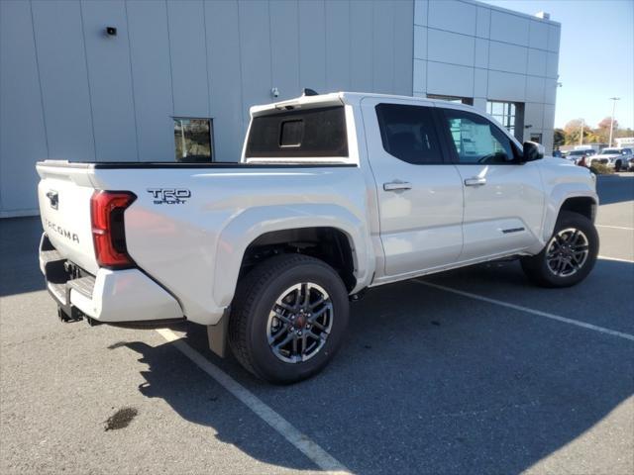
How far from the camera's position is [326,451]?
2.69m

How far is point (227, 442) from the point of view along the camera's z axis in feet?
9.18

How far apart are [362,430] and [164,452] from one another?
1099mm

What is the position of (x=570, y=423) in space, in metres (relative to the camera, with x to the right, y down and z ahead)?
(1.49, 1.09, 2.93)

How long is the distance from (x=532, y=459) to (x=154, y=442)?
6.71ft

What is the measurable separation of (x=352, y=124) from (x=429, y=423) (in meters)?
2.23

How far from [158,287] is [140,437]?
0.87m

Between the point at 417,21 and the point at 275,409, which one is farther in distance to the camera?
the point at 417,21

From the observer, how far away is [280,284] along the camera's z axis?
3.27 meters

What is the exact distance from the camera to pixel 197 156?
15664 mm

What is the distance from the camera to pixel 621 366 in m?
3.66

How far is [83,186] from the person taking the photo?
2834 mm

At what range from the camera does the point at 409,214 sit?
4.02 m

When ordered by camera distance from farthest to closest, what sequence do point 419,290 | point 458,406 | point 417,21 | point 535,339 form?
1. point 417,21
2. point 419,290
3. point 535,339
4. point 458,406

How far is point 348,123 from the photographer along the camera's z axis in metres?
3.91

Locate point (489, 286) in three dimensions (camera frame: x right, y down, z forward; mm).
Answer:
(2031, 576, 5852)

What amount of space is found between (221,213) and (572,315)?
143 inches

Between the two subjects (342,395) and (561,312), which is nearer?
(342,395)

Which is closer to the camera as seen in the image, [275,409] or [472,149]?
[275,409]

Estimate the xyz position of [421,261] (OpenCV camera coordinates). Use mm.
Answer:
(883, 205, 4207)

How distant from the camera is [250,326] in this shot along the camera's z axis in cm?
317

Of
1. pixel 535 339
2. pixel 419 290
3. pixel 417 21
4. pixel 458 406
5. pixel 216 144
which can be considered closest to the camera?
pixel 458 406

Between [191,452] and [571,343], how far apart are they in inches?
122
